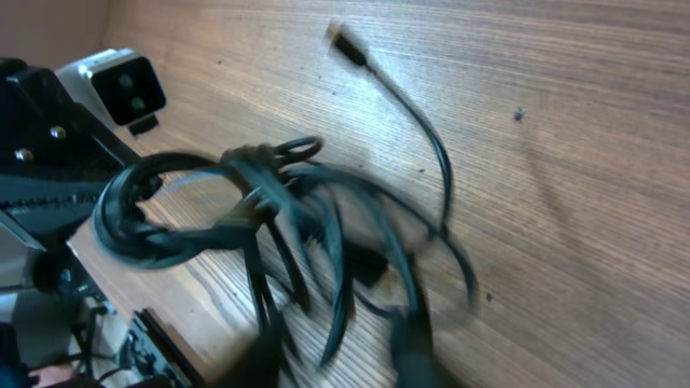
Q1. Quick one: in the hand's frame, is the small plug at [343, 41] up or down from the tool line, and how far?
A1. In the eye-in-hand camera, the up/down gap between the gripper's aim and the small plug at [343, 41] is 2.5 inches up.

Q2. how far ahead along the gripper direction is the small plug at [343, 41]
A2. Moving straight along its axis, the tool tip reaches the level of the small plug at [343, 41] after 12.8 inches.

